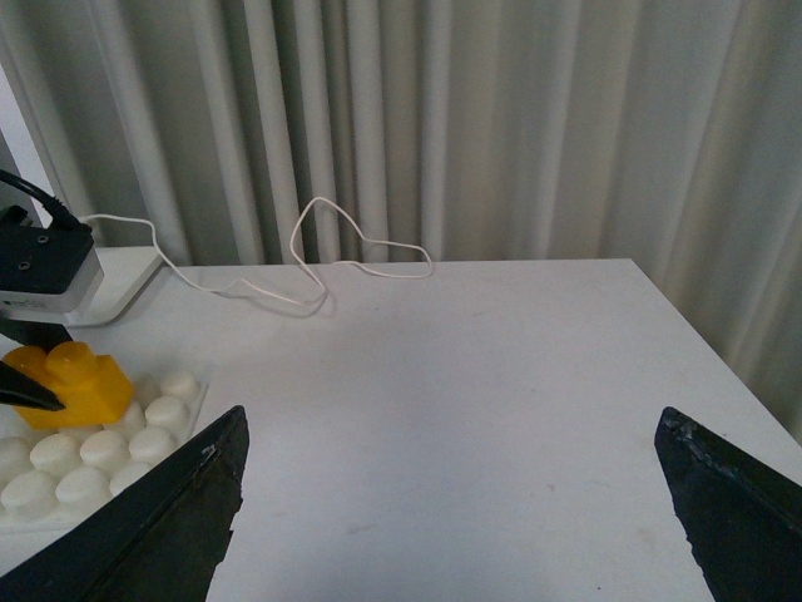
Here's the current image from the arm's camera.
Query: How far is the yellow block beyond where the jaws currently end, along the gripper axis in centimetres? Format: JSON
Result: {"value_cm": 17.4}
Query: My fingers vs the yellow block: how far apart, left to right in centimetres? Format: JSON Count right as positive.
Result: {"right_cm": -20.9}
